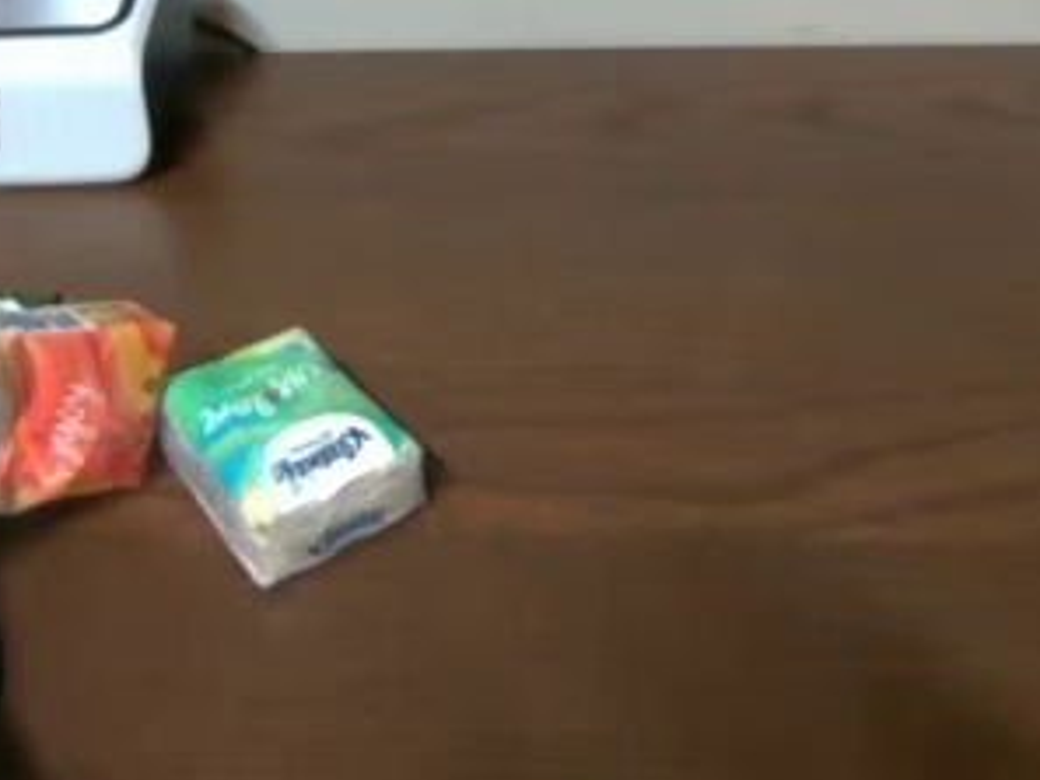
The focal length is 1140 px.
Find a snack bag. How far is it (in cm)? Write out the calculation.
Position in the image: (12, 386)
Opposite edges: (19, 311), (22, 510)
Apparent size = √((22 − 19)² + (510 − 311)²) = 199 px
True size ≈ 5.8 cm
Distance = focal length × true size ÷ apparent size = 1140 × 5.8 ÷ 199 = 33.2 cm
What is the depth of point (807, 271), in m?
0.426
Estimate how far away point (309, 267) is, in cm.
44.3
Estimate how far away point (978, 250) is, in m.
0.433
